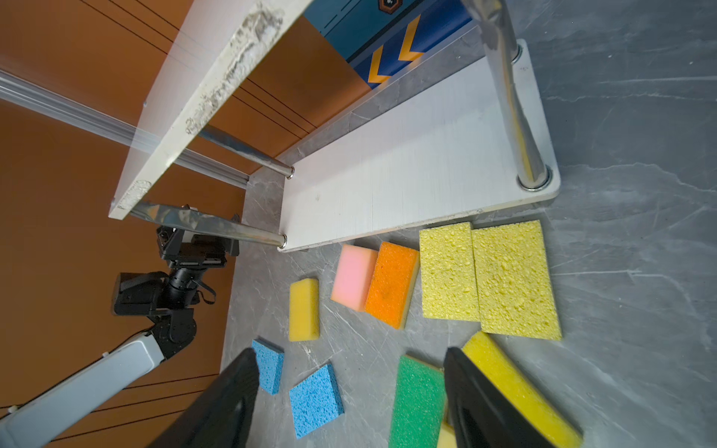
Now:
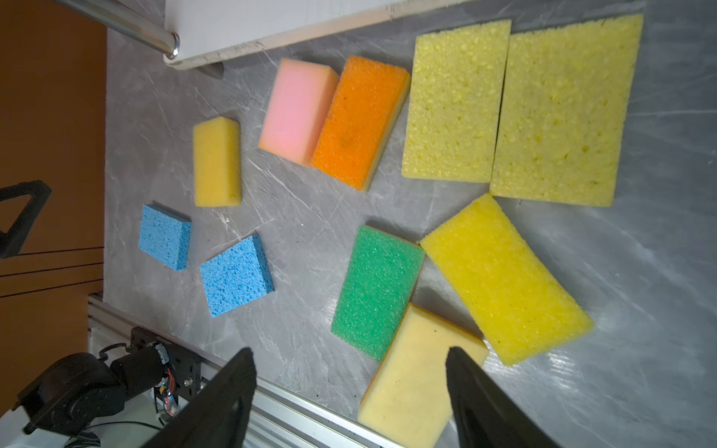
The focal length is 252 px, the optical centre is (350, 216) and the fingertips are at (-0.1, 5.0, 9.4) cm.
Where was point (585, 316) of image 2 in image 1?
[571, 433]
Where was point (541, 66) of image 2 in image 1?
[492, 248]
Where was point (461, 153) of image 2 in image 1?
[458, 302]
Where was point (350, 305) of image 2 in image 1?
[400, 424]
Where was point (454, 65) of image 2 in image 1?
[443, 247]
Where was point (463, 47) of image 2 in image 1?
[446, 237]
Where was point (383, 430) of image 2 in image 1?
out of view
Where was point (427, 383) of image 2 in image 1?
out of view
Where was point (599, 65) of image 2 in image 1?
[524, 248]
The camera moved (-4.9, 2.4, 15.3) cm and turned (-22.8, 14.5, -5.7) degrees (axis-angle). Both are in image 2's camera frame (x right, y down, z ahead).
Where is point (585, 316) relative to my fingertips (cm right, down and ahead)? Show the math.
In image 1: (571, 433)
Lens distortion: small
Corrected for the turn = (571, 433) rotated by (22.8, -14.5, 5.7) degrees = (437, 292)
Disparity in x = 437 − 585 = -148 px
Pixels from centre = 437 − 350 = 87 px
Depth = (focal length × move right − pixels from centre × move ahead) ÷ disparity = (252 × (-4.9) − 87 × 15.3) ÷ (-148) = (-1234.8 − 1331.1) ÷ (-148) = -2565.9 ÷ (-148) = 17.3 cm
Right of the camera ≈ 16.2 cm
Down from the camera ≈ 6.4 cm
Offset = (right, down, depth) − fingertips = (16.2, 6.4, 17.3) − (-0.1, 5.0, 9.4) = (16.3, 1.4, 7.9) cm
Between the fingers? no
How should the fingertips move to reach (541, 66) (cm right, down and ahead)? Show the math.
In image 1: (492, 248)
Lens distortion: small
Corrected for the turn = (492, 248) rotated by (22.8, -14.5, 5.7) degrees = (420, 157)
Disparity in x = 420 − 541 = -121 px
Pixels from centre = 420 − 350 = 70 px
Depth = (focal length × move right − pixels from centre × move ahead) ÷ disparity = (252 × (-4.9) − 70 × 15.3) ÷ (-121) = (-1234.8 − 1071) ÷ (-121) = -2305.8 ÷ (-121) = 19.1 cm
Right of the camera ≈ 14.6 cm
Down from the camera ≈ -10.8 cm
Offset = (right, down, depth) − fingertips = (14.6, -10.8, 19.1) − (-0.1, 5.0, 9.4) = (14.7, -15.8, 9.7) cm
Between the fingers? no
